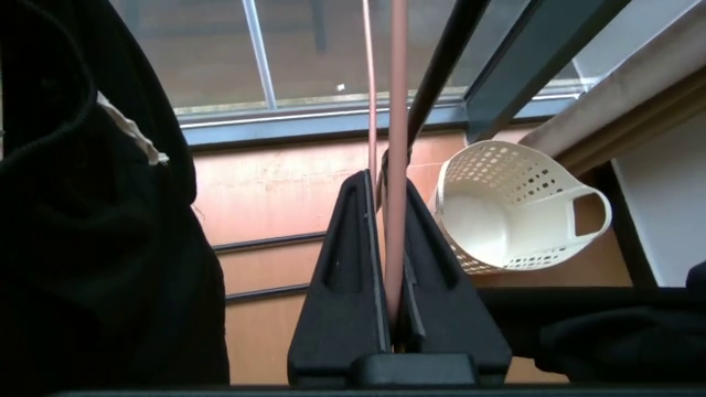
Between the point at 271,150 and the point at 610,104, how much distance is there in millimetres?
1045

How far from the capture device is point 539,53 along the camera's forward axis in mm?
932

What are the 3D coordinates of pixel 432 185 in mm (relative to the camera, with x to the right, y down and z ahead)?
(305, -48, 1309)

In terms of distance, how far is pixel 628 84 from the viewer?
33.96 inches

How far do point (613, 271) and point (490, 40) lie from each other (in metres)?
0.90

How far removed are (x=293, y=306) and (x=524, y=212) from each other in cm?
78.7

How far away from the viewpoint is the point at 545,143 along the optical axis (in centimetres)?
117.5

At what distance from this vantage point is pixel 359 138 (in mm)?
1381

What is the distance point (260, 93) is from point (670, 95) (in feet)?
3.67

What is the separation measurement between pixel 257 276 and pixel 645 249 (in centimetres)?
127.1

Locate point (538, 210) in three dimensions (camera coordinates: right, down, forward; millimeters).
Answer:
(578, 33, 1092)

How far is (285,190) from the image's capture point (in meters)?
1.27

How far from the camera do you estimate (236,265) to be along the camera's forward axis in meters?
1.16

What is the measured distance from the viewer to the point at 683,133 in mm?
1036

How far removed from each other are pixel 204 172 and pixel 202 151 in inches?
3.40

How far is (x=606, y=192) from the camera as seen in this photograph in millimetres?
1290

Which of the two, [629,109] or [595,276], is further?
[595,276]

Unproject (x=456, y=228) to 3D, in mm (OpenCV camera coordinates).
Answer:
(367, 102, 1234)

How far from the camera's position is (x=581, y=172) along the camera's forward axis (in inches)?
47.64

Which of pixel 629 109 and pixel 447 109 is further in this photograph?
pixel 447 109
